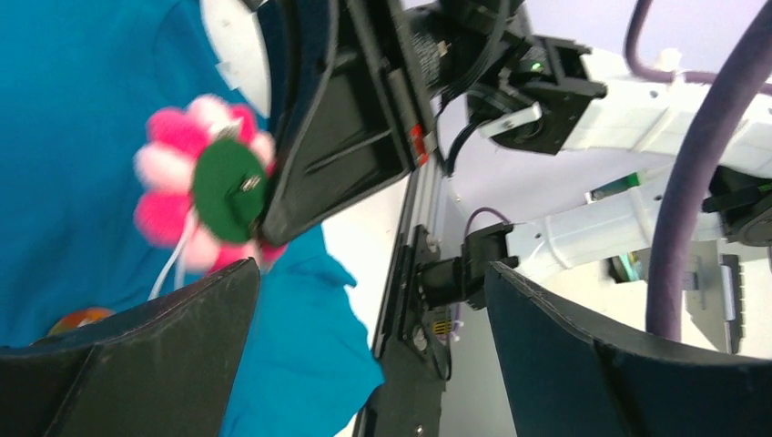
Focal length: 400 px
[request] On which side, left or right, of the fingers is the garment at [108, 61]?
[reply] Left.
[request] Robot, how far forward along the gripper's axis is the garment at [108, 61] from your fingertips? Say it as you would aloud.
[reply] Seventeen centimetres.
